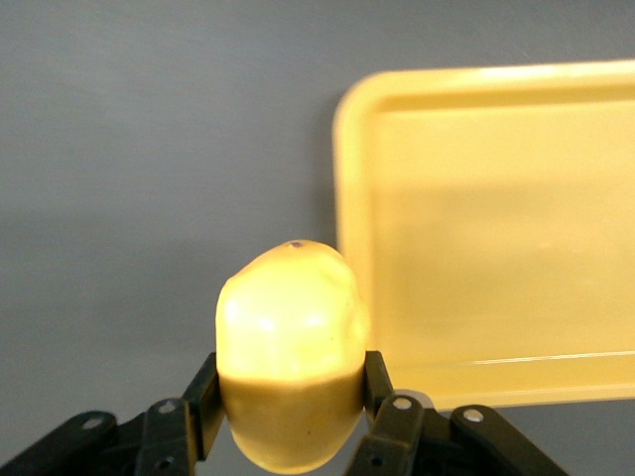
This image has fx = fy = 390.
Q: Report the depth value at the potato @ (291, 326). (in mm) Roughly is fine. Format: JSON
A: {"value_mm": 130}
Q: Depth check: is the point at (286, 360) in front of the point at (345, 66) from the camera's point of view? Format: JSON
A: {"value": true}
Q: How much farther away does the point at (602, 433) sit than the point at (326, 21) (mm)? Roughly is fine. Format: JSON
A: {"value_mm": 115}
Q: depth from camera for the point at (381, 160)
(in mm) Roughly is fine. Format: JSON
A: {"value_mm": 285}
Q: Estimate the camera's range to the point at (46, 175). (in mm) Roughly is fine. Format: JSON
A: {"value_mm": 285}
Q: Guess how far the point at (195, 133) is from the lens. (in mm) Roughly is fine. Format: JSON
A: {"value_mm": 279}
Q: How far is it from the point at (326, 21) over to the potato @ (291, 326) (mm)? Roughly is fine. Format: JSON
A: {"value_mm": 221}
